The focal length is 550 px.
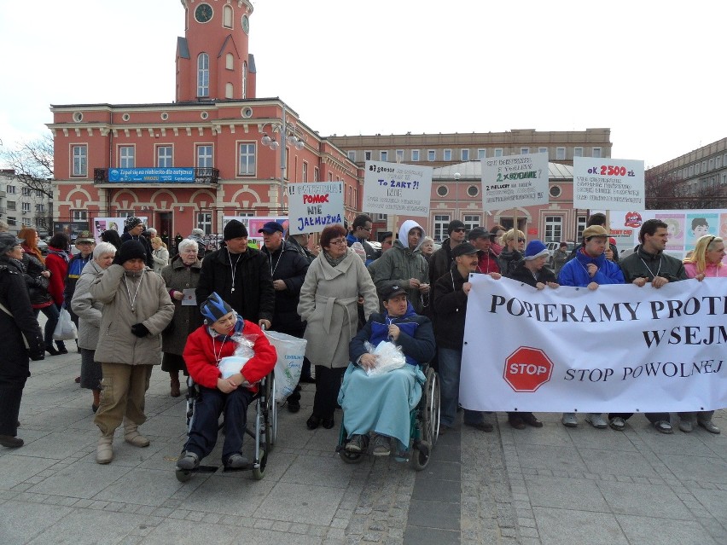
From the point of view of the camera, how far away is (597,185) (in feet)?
23.1

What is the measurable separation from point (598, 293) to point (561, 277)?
414 mm

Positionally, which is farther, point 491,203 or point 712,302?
point 491,203

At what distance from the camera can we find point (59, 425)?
17.5 feet

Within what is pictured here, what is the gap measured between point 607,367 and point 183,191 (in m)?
36.8

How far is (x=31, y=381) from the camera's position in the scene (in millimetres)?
6914

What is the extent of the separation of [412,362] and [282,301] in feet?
6.41

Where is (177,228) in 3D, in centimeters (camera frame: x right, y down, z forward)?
(-1310, -312, 3844)

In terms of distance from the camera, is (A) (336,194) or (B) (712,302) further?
(A) (336,194)

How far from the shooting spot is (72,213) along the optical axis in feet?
129

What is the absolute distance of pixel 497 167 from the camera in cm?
745

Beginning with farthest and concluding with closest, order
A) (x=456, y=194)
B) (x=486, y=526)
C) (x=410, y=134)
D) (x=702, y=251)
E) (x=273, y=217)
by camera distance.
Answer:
(x=410, y=134) > (x=456, y=194) > (x=273, y=217) > (x=702, y=251) > (x=486, y=526)

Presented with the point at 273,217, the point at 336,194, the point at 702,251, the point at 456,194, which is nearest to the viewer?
the point at 702,251

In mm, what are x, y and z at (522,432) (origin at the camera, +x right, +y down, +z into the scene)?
(1537, 1549, 5281)

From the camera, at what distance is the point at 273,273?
5.98 metres

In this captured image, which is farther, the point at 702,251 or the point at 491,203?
the point at 491,203

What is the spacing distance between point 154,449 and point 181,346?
1.57 meters

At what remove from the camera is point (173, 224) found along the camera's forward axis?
3838 centimetres

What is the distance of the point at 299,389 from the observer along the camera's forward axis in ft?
20.9

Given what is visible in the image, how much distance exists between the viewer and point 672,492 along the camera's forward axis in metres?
3.97

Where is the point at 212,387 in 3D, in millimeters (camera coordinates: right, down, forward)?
(-1161, 888, 4215)

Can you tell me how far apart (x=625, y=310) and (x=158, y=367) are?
641cm

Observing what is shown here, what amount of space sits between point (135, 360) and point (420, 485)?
2.59 m
